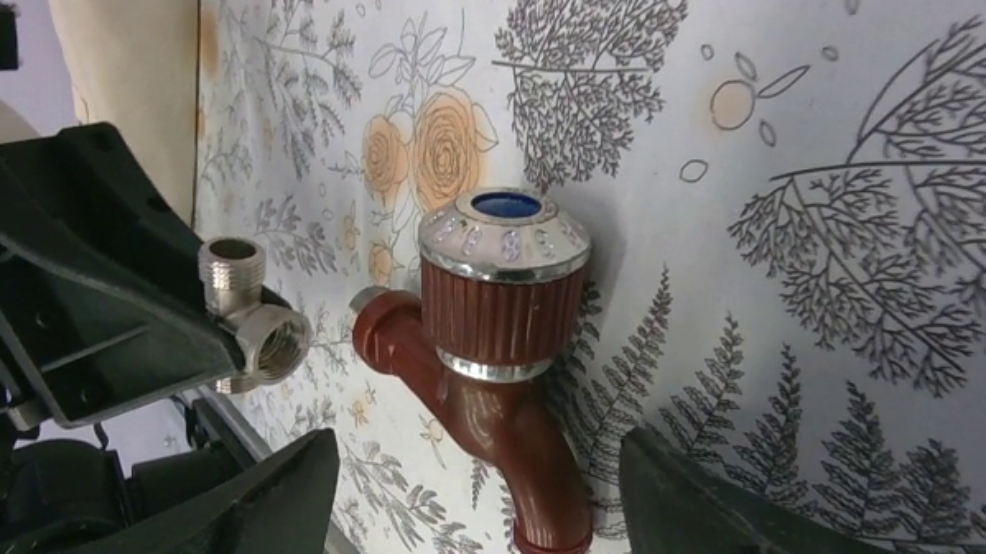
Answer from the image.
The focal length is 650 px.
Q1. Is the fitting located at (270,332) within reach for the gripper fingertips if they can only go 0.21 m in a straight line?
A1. Yep.

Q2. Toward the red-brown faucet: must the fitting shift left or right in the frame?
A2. Right.

